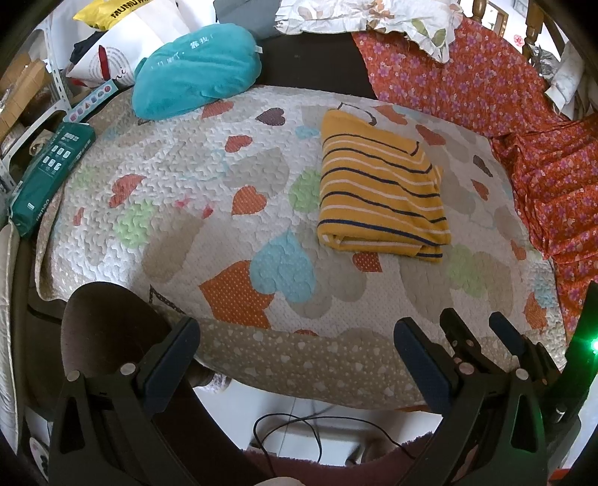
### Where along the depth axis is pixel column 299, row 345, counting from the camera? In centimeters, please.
around 25.3 centimeters

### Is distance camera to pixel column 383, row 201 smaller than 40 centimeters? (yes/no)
yes

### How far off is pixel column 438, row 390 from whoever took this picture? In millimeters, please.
around 62 millimeters

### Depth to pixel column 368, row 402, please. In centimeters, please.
around 24.0 centimeters

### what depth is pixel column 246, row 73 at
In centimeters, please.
around 44.6 centimeters

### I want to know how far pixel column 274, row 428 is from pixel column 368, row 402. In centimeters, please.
around 35.2 centimeters

